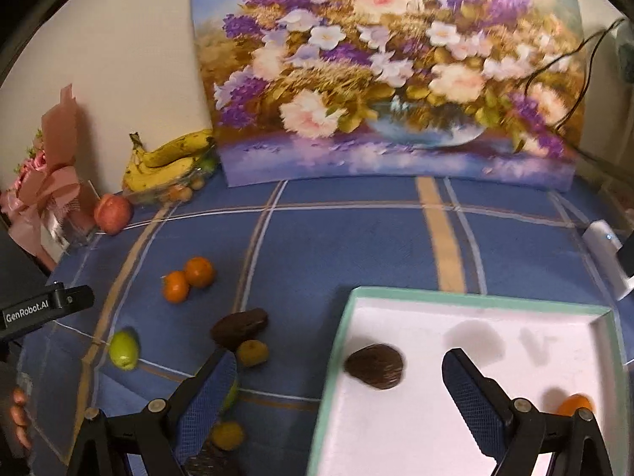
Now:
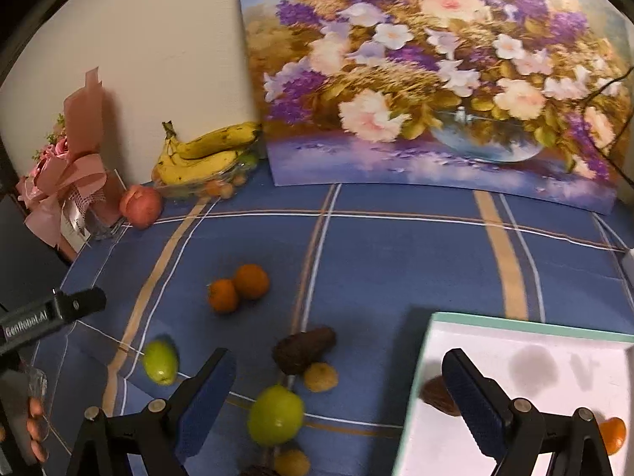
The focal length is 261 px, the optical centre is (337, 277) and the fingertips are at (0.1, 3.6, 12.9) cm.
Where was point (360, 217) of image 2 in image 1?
[300, 209]
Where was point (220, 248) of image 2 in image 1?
[177, 246]
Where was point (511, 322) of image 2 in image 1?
[446, 296]
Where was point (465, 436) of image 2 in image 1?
[394, 411]
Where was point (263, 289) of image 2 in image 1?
[210, 279]
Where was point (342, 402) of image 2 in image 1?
[273, 377]
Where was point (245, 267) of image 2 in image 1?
[194, 260]
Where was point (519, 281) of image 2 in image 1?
[456, 257]
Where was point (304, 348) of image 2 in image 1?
[238, 328]
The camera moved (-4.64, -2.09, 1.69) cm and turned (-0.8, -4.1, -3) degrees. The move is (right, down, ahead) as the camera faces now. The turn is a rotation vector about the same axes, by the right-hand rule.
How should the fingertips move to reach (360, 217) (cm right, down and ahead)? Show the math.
Same point in image 1: (300, 209)
Lens distortion: small
With the camera's turn undone = (300, 209) rotated by (0.8, 4.1, 3) degrees = (322, 204)
Parallax in x = 322 - 360 = -38 px
Pixels from centre = 322 - 337 = -15 px
Depth = (focal length * move right - pixels from centre * move ahead) / parallax = (261 * (-4.64) - (-15) * 1.69) / (-38) = (-1211.04 - (-25.35)) / (-38) = -1185.69 / (-38) = 31.2 cm
Right of the camera: about 2.8 cm
Down from the camera: about -7.3 cm
From the fingertips = (right, down, depth) - fingertips = (2.8, -7.3, 31.2) - (0.1, 3.6, 12.9) = (2.7, -10.9, 18.3) cm
Would the fingertips close on that exact spot? no
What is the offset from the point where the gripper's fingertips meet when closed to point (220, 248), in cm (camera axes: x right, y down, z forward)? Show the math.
Same point in image 1: (177, 246)
Lens distortion: too large to triangulate
Depth: about 30.6 cm
Right of the camera: about -14.9 cm
Down from the camera: about -3.6 cm
From the fingertips = (right, down, depth) - fingertips = (-14.9, -3.6, 30.6) - (0.1, 3.6, 12.9) = (-15.0, -7.2, 17.7) cm
Would the fingertips close on that exact spot? no
